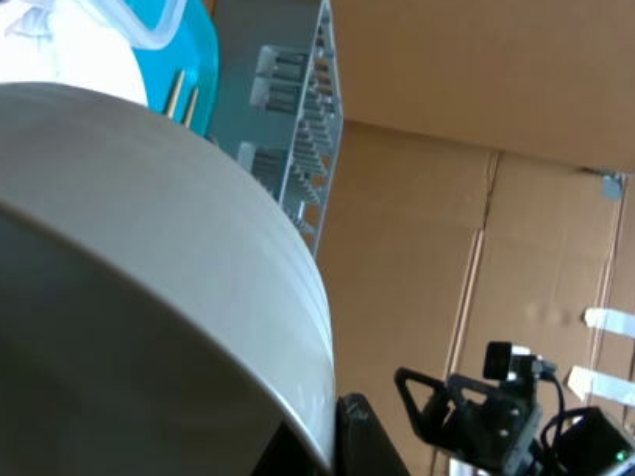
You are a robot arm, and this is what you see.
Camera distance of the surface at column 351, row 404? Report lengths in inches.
3.4 inches.

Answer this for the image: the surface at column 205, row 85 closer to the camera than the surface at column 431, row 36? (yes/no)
Yes.

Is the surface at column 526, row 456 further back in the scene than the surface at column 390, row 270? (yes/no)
No.

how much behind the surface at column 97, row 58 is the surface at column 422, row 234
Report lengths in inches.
34.9 inches.

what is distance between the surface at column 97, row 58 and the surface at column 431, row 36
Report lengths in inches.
24.2 inches.

